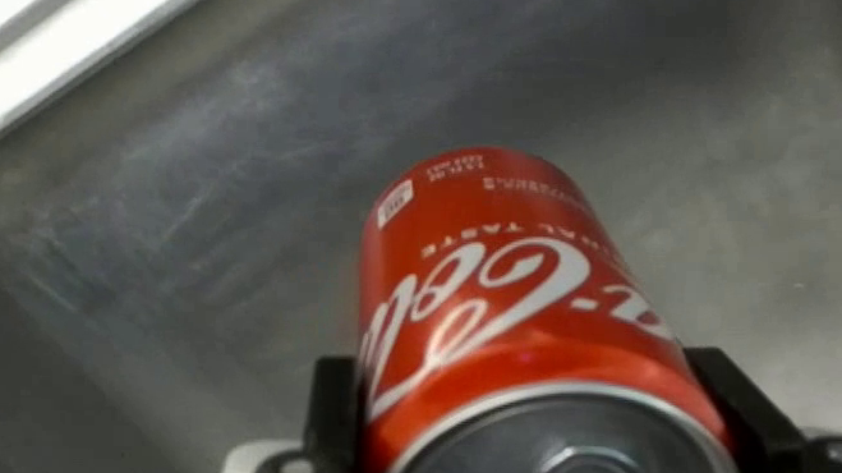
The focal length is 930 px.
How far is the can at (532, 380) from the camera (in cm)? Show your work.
True size ≈ 5.1 cm
Endpoints: (360, 387), (694, 374)
Size in pixels = √((694 − 360)² + (387 − 374)²) = 334 px
Distance = focal length × true size ÷ size in pixels = 930 × 5.1 ÷ 334 = 14.2 cm
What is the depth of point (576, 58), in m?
0.373
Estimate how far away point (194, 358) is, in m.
0.450
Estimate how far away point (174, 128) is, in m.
0.387
